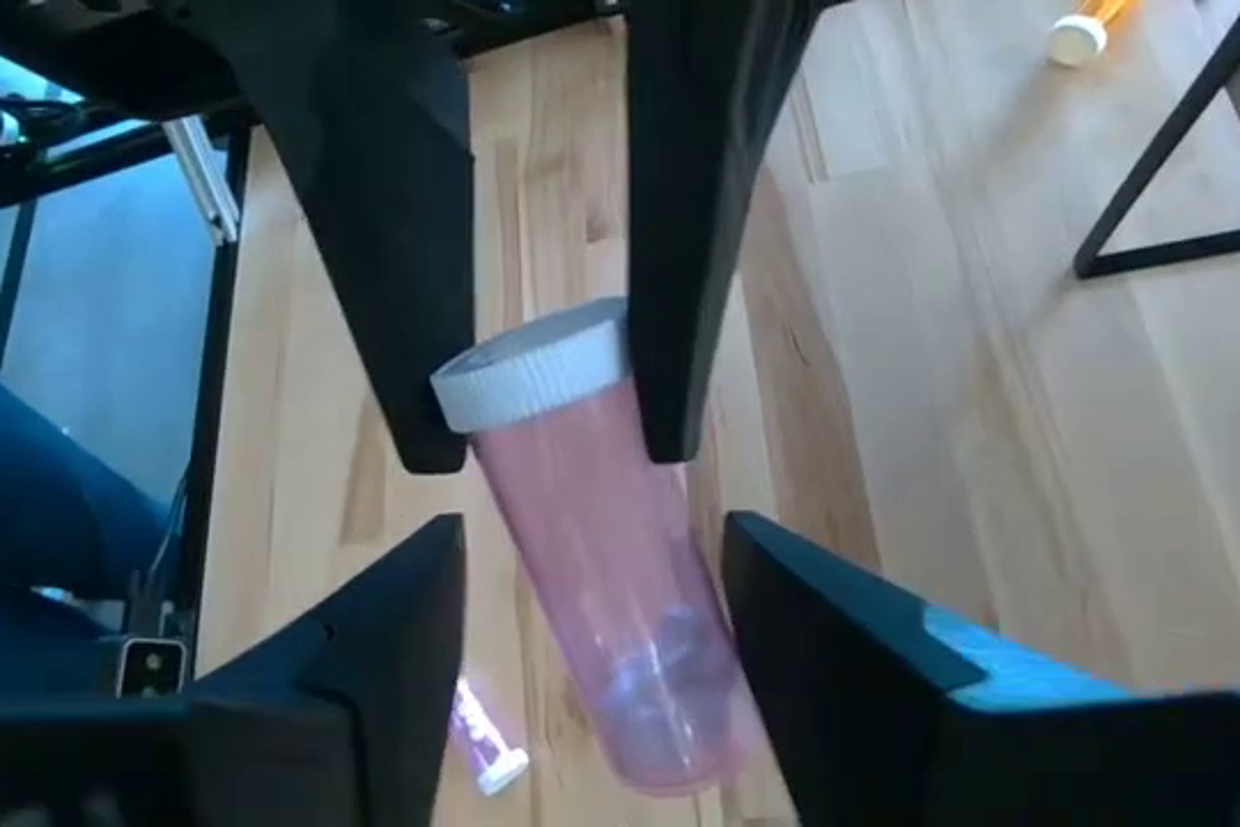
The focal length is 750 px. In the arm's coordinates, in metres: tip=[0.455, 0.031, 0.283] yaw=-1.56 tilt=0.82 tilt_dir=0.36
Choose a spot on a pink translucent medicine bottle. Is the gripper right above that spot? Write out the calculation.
Pink translucent medicine bottle: at (602, 584)
Where the gripper would land: (608, 540)
Gap right in the picture ≈ 0.000 m
Gap up in the picture ≈ -0.007 m
Picture right, in the arm's axes = (cos(yaw), sin(yaw)) = (cos(-1.56), sin(-1.56)) = (0.011, -1.000)
Picture up, in the arm's axes = (-sin(yaw), cos(yaw)) = (1.000, 0.011)
Move = gap right × picture right + gap up × picture up = 0.000 × (0.011, -1.000) + (-0.007) × (1.000, 0.011) = (-0.007, 0.000) m
New position = tip + move = (0.455, 0.031) + (-0.007, 0.000) = (0.448, 0.031) m
Length of the move = √((-0.007)² + 0.000²) = 0.007 m
Lined up (within 0.02 m)? 0.007 < 0.02, so yes
